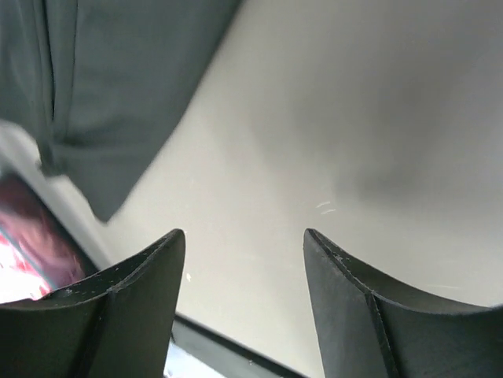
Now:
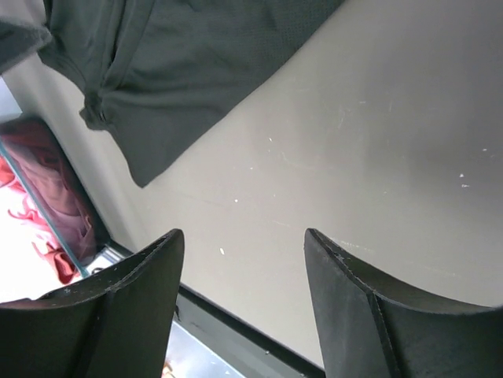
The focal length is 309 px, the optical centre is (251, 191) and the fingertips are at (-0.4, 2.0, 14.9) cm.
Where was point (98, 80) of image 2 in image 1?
[47, 135]
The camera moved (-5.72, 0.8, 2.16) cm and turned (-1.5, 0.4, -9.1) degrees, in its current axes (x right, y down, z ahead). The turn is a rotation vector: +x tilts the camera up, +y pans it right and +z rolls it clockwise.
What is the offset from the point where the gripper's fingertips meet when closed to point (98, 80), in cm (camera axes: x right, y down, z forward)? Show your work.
Same point in image 1: (47, 135)
Lens distortion: small
Without the rotation = (47, 135) rotated by (1.5, -0.4, 9.1) degrees = (55, 94)
Disparity in x = 55 - 98 = -43 px
Pixels from centre = 55 - 251 = -196 px
Depth = (focal length · move right - pixels from centre · move ahead) / disparity = (309 · (-5.72) - (-196) · 2.16) / (-43) = (-1767.48 - (-423.36)) / (-43) = -1344.12 / (-43) = 31.3 cm
Right of the camera ≈ -15.7 cm
Down from the camera ≈ -11.4 cm
Offset = (right, down, depth) - fingertips = (-15.7, -11.4, 31.3) - (-0.4, 2.0, 14.9) = (-15.3, -13.4, 16.4) cm
Between the fingers? no
